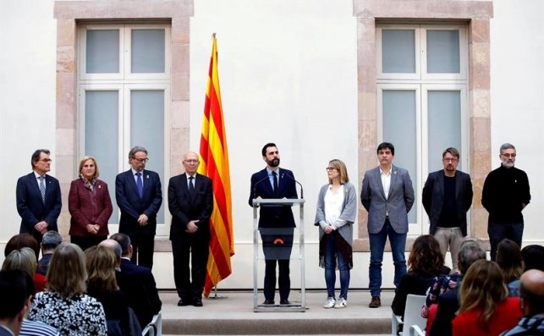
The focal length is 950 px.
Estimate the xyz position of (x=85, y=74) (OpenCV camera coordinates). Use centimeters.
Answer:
(-210, -105, 1070)

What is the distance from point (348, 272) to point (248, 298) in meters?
1.29

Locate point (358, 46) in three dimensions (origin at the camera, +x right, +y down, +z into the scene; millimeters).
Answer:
(943, -1322, 10391)

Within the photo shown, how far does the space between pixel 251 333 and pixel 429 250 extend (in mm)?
2442

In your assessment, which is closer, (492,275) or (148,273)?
(492,275)

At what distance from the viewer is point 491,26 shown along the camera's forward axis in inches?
414

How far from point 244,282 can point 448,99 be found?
122 inches

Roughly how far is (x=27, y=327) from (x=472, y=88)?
24.9 ft

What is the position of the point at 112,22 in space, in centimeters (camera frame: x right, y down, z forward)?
(-178, -163, 1066)

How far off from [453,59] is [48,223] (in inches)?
192

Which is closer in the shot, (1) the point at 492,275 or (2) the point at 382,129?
(1) the point at 492,275

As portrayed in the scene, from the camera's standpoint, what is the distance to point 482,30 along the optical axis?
10.5m

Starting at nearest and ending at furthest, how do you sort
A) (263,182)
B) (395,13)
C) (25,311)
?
(25,311)
(263,182)
(395,13)

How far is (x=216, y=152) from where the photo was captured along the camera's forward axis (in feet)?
31.8

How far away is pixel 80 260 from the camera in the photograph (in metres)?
4.52

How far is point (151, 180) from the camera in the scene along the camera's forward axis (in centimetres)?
912

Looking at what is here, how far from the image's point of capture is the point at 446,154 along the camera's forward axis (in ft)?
29.0

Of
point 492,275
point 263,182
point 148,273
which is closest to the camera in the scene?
point 492,275

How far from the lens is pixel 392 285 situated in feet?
33.8

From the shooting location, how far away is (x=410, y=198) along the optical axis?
29.3 feet

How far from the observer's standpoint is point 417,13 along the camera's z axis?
414 inches

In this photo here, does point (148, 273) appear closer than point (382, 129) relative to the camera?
Yes

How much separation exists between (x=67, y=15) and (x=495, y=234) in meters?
5.13
